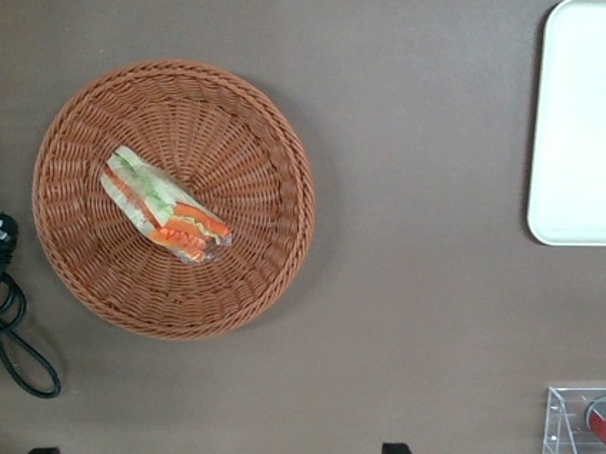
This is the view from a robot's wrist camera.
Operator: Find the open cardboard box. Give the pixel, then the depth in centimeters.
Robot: This photo doesn't show any open cardboard box.
Operator: The spot at x=450, y=10 — depth?
Robot: 58.8 centimeters
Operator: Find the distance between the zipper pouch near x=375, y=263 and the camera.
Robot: I don't see any zipper pouch in this image.
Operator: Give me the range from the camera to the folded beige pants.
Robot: This photo doesn't show any folded beige pants.
Operator: Where in the image do you see the sandwich, and how far from the camera (in centimeters)?
Robot: x=165, y=204, 50.4 centimeters
Operator: Quick one: depth of the spot at x=173, y=174?
Robot: 60.3 centimeters
